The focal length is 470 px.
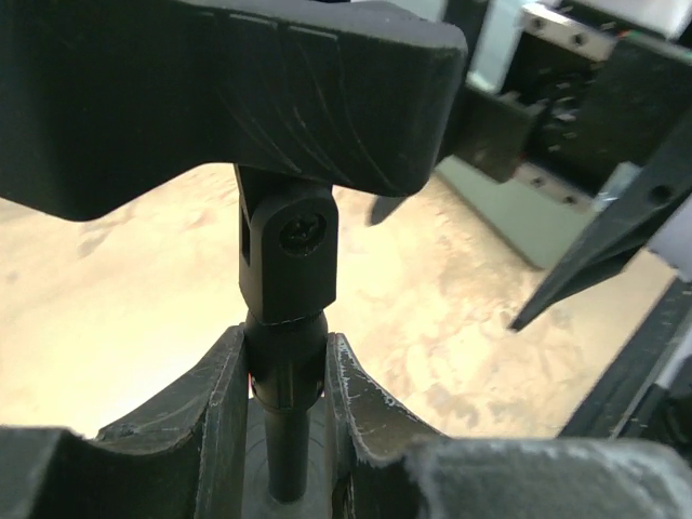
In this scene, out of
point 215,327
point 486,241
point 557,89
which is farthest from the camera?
point 486,241

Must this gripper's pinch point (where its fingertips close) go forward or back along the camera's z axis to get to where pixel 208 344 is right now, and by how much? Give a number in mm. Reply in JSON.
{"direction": "forward", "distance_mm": 220}

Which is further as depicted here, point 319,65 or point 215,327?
point 215,327

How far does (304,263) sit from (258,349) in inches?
1.06

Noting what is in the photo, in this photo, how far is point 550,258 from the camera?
512 millimetres

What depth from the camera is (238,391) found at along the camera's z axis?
91mm

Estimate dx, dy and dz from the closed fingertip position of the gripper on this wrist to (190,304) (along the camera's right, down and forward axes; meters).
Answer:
(-0.114, 0.013, 0.239)

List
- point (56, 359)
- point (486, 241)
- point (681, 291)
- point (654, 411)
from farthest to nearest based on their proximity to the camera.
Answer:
point (681, 291) > point (486, 241) > point (654, 411) > point (56, 359)

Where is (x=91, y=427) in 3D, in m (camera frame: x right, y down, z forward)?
(-0.174, 0.114, 0.304)

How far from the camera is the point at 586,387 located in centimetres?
45.0

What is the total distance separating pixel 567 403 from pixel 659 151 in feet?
0.982

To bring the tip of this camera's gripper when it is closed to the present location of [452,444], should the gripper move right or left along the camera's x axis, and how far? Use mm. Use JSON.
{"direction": "right", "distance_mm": 25}

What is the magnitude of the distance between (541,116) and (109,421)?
0.331 m

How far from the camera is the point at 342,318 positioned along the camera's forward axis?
1.378 ft

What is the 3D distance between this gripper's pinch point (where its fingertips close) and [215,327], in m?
0.250

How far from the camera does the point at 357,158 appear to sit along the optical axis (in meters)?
0.084

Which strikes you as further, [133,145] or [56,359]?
[56,359]

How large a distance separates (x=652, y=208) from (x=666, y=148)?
0.080 ft

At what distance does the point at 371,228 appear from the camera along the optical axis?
506 millimetres

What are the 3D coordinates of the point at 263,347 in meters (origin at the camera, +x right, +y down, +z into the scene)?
(-0.021, 0.022, 0.117)

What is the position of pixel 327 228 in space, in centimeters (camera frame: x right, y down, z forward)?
(-0.4, -0.7, 10.5)

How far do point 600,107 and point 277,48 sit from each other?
0.203m

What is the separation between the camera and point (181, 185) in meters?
0.470

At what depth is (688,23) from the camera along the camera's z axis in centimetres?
26.1

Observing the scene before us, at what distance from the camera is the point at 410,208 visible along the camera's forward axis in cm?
54.5

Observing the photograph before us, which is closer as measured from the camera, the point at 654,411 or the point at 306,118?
the point at 306,118

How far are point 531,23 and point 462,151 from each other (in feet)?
0.264
